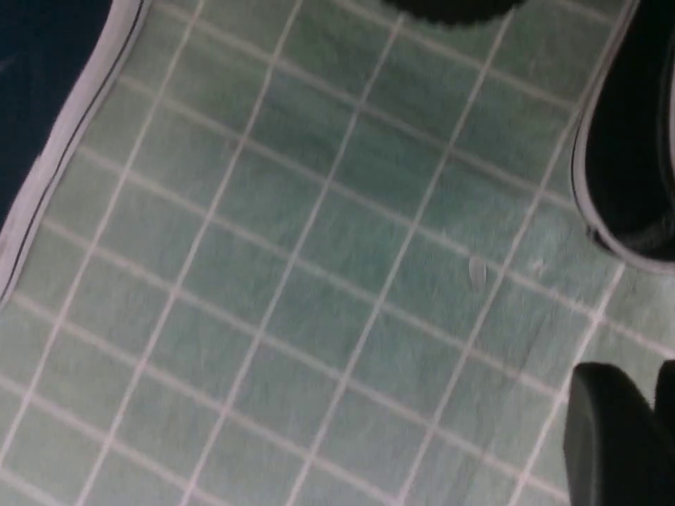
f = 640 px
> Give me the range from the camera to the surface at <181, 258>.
~32.6 centimetres
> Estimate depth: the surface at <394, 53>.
~30.7 centimetres
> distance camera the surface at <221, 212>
~32.2 centimetres
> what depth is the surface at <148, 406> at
~32.7 centimetres
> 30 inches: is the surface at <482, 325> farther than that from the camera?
Nope
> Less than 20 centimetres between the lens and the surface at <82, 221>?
Nope
